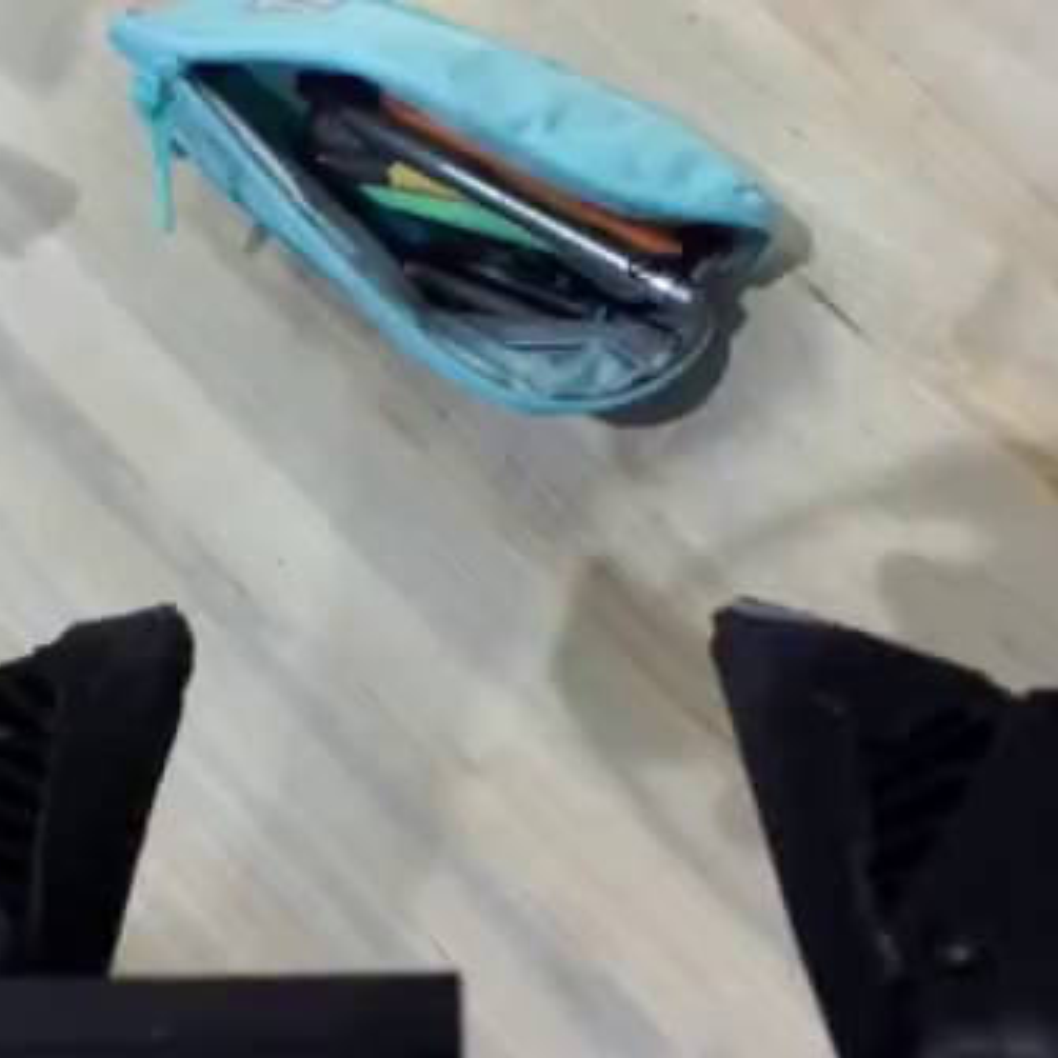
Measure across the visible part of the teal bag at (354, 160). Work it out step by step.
Real span: about 20.9 cm
Opposite edges: (138, 69), (734, 321)
Apparent span = sqrt((734 - 138)^2 + (321 - 69)^2) = 647 px
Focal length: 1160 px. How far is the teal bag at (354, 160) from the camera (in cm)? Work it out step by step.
Distance = focal length * real span / apparent span = 1160 * 20.9 / 647 = 37.5 cm
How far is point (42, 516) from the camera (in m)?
0.50
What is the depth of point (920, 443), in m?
0.38
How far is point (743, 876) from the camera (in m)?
0.41
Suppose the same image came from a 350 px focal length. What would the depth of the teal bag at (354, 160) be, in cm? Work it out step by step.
Distance = focal length * real span / apparent span = 350 * 20.9 / 647 = 11.3 cm
